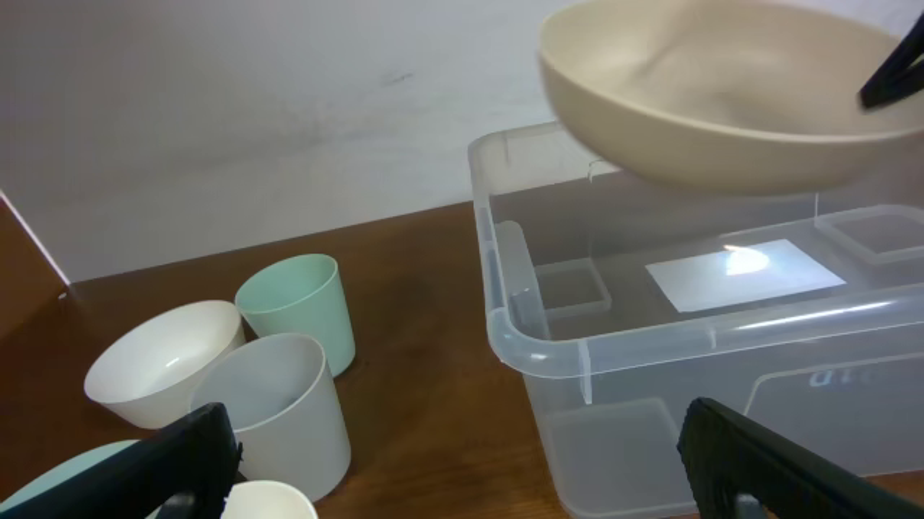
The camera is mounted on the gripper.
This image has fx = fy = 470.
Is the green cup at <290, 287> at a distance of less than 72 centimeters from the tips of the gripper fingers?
yes
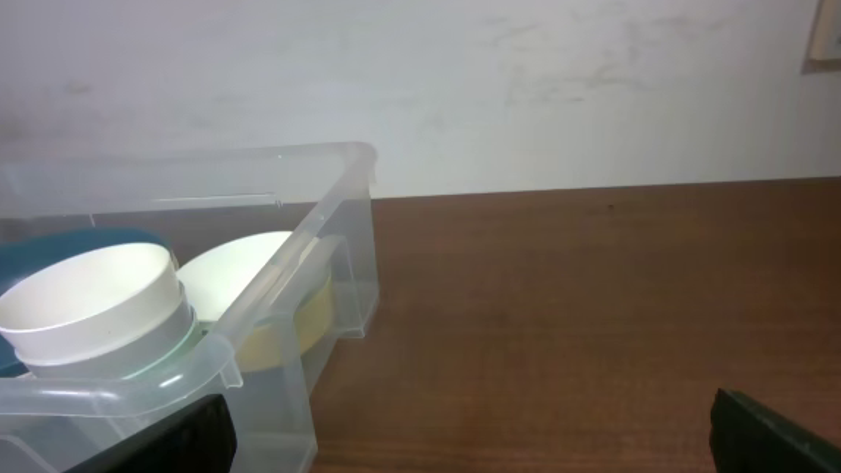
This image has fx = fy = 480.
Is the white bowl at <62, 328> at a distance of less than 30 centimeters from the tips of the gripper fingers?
yes
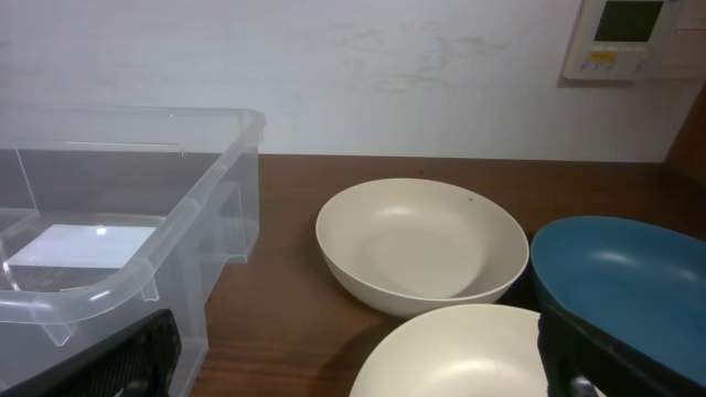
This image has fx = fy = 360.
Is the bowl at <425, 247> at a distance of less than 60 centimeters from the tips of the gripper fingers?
yes
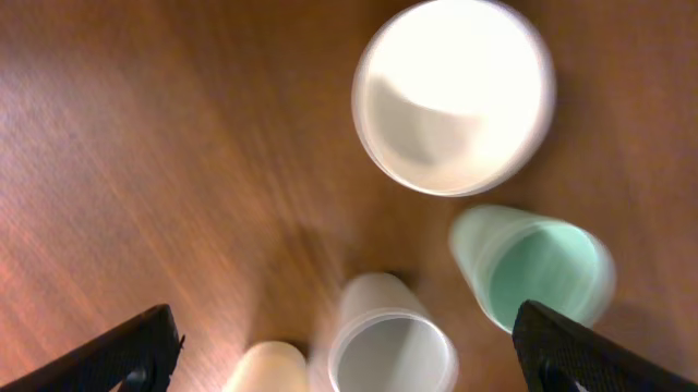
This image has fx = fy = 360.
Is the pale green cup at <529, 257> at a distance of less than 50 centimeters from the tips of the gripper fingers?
yes
